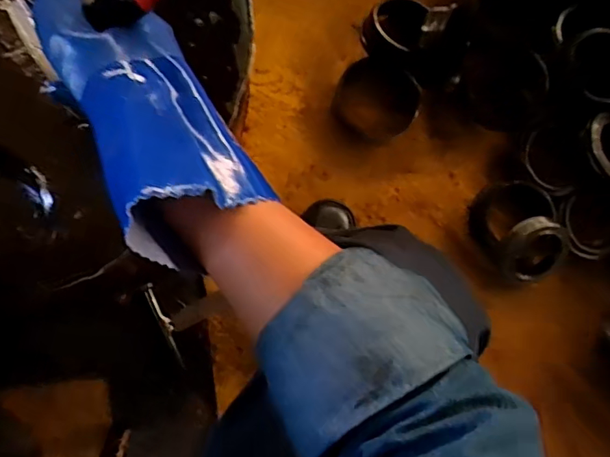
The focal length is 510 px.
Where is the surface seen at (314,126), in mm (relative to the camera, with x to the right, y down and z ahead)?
(14, -156, 784)

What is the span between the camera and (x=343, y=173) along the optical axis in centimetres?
78.0

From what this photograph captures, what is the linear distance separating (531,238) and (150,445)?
610 millimetres

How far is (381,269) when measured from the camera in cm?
27.5

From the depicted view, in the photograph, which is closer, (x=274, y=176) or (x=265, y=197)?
(x=265, y=197)

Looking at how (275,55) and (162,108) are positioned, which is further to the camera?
(275,55)

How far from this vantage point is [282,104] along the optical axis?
786 mm

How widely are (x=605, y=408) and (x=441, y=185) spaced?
386mm

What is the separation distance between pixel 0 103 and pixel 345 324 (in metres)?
0.413

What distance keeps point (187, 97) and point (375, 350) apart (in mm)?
176

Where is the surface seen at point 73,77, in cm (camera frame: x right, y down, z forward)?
(-13.3, -8.7, 29.5)

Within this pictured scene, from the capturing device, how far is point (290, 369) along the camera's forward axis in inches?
10.24

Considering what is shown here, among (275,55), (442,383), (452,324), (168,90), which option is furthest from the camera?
(275,55)

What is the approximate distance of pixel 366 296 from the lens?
25.9 centimetres

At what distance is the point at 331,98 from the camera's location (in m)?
0.786

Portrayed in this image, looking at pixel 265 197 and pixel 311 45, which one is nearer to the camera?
pixel 265 197

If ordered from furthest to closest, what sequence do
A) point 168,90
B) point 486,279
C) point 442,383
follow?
point 486,279, point 168,90, point 442,383

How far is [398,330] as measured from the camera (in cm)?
25.2

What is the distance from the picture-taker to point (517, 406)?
0.251 m

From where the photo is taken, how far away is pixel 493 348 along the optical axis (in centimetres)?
75.6

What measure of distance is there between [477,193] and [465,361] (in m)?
0.572

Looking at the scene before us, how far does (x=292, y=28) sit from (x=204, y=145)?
1.888ft

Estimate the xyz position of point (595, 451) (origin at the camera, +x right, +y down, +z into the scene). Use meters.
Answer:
(0.380, 0.292, 0.672)
